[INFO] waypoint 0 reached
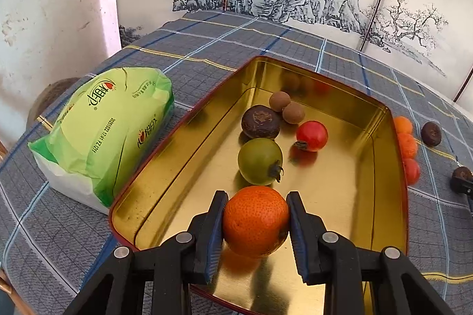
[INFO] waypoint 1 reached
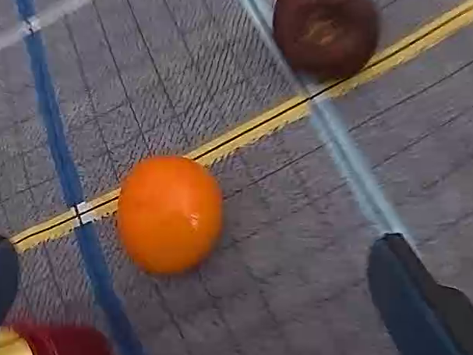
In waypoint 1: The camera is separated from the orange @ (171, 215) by 14.3 cm.
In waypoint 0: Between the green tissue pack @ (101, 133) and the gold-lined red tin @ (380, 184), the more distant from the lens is the gold-lined red tin.
